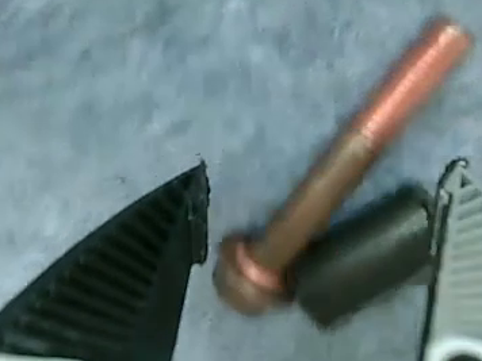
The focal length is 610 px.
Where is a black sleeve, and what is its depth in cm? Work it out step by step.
Position in the image: (366, 257)
Endpoints: (347, 220), (389, 291)
Size in pixels = √((389 - 347)² + (291 - 220)²) = 82 px
Actual size ≈ 1.7 cm
Depth = focal length · actual size / size in pixels = 610 · 1.7 / 82 = 12.6 cm
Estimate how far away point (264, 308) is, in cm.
13.9
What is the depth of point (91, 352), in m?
0.083
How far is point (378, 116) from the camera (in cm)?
12.7
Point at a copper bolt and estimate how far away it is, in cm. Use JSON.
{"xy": [352, 158], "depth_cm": 12.9}
